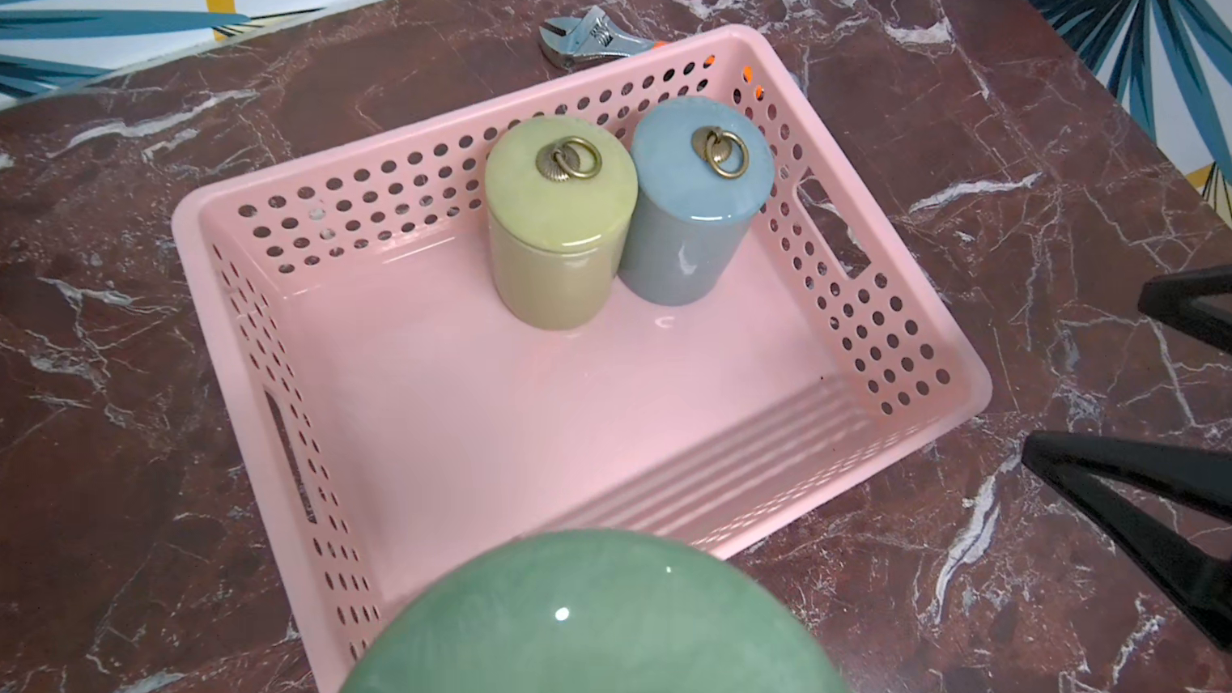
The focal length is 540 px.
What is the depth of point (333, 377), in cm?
32.4
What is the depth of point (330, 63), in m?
0.395
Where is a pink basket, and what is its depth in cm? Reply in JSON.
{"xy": [435, 431], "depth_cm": 32.3}
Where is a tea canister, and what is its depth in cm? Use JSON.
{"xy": [559, 168], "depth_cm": 26.8}
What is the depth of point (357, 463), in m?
0.312
